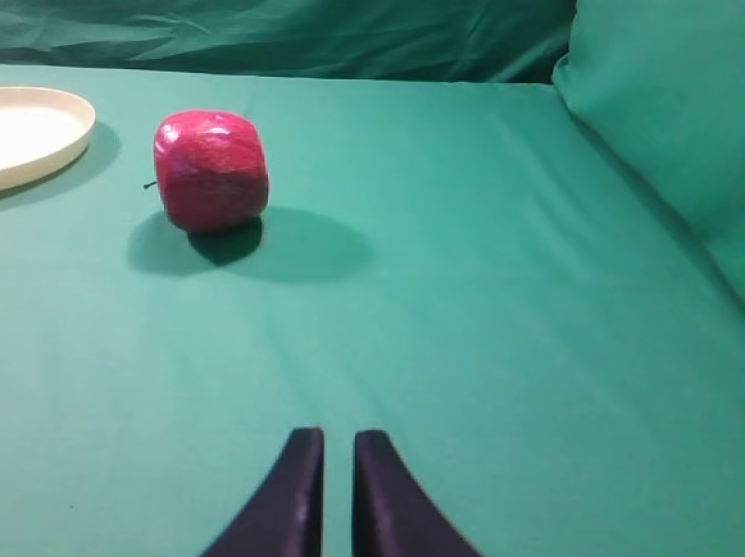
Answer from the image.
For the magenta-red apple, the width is 2.6 inches.
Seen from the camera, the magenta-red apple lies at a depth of 14.9 inches.
